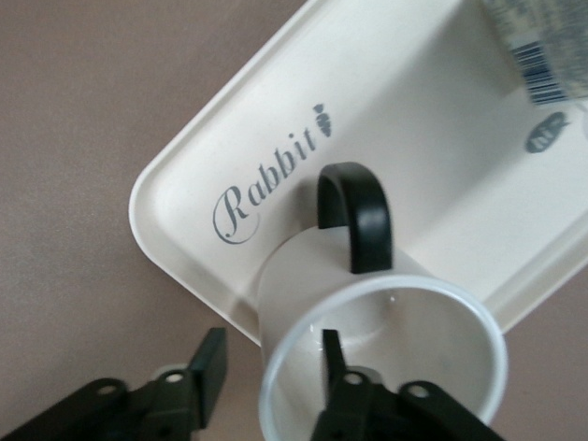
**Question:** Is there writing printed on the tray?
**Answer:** Yes, the tray has writing printed on it.

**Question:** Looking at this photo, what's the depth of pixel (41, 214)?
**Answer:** Around 183 mm.

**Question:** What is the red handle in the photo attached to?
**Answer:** The handle is black, on a white mug.

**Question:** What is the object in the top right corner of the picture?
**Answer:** A packet with a barcode.

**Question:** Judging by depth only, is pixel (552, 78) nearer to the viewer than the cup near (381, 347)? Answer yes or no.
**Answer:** yes

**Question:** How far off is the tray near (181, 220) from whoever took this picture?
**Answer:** Roughly 190 mm from the viewpoint.

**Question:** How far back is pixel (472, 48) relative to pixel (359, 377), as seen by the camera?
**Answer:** 71 mm, approximately.

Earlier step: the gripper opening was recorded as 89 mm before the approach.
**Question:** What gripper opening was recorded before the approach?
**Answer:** The recorded gripper opening was 89 mm.

